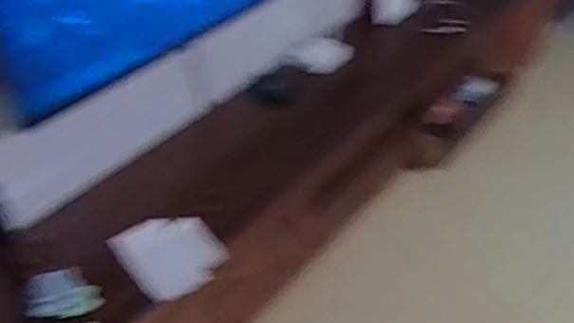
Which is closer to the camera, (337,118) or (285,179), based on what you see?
(285,179)

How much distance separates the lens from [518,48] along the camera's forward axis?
244.4cm

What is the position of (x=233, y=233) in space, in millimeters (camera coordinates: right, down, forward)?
(-129, 177, 1478)

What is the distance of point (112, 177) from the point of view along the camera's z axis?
1540mm

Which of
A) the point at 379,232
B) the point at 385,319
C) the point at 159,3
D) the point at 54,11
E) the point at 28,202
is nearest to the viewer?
the point at 54,11

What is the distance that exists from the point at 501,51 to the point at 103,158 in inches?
64.37

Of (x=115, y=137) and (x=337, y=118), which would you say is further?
(x=337, y=118)

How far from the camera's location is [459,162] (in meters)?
2.214

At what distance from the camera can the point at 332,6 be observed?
190.2 centimetres

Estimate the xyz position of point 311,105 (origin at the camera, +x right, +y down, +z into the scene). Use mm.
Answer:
(74, -164, 1787)

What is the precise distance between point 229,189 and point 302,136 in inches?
10.55

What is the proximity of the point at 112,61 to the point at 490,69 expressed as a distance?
1.689 m

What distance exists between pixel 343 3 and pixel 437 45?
50.9 cm

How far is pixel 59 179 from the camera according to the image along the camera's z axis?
152.1cm

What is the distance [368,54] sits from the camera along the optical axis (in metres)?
2.090

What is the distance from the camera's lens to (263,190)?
1.581 metres

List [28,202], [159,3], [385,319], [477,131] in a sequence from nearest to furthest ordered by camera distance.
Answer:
[159,3] < [28,202] < [385,319] < [477,131]

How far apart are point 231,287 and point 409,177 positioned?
0.993 metres

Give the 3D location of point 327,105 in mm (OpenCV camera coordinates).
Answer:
(123, -166, 1798)

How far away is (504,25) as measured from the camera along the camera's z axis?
2321 millimetres

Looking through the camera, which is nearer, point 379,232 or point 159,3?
point 159,3

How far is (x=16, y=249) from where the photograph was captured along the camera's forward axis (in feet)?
4.554

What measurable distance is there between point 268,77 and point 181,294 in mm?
767
